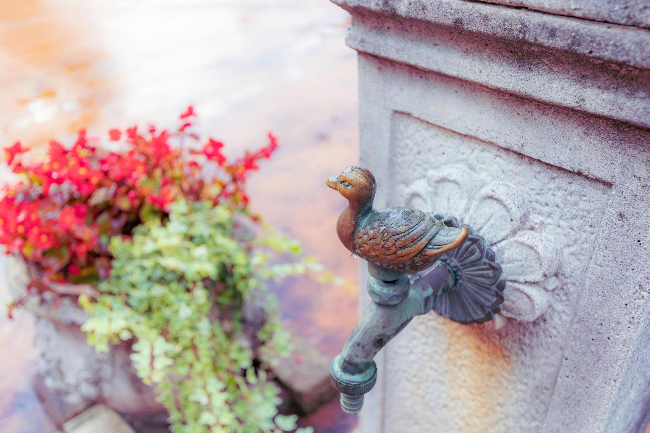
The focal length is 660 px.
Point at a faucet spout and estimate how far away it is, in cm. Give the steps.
Position in the image: (383, 328)
Edges: (337, 389), (440, 261)
Size in the image = √((440 - 337)² + (389 - 261)²) = 164 px
Physical size ≈ 12.6 cm
Depth = focal length × physical size / size in the image = 660 × 12.6 / 164 = 50.7 cm
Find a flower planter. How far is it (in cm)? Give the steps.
Position in the image: (77, 356)
Edges: (6, 259), (131, 419)
Size in the image = √((131 - 6)² + (419 - 259)²) = 203 px
Physical size ≈ 31.8 cm
Depth = focal length × physical size / size in the image = 660 × 31.8 / 203 = 103.4 cm
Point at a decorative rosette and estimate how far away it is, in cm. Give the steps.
Position in the image: (498, 233)
Edges: (439, 168), (551, 300)
Size in the image = √((551 - 439)² + (300 - 168)²) = 173 px
Physical size ≈ 13.6 cm
Depth = focal length × physical size / size in the image = 660 × 13.6 / 173 = 51.9 cm
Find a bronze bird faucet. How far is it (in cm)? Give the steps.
Position in the image: (399, 293)
Edges: (360, 409), (424, 213)
Size in the image = √((424 - 360)² + (409 - 213)²) = 206 px
Physical size ≈ 15.8 cm
Depth = focal length × physical size / size in the image = 660 × 15.8 / 206 = 50.6 cm
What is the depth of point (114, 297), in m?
0.905
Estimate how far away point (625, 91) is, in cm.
40.2
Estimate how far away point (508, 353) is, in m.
0.562
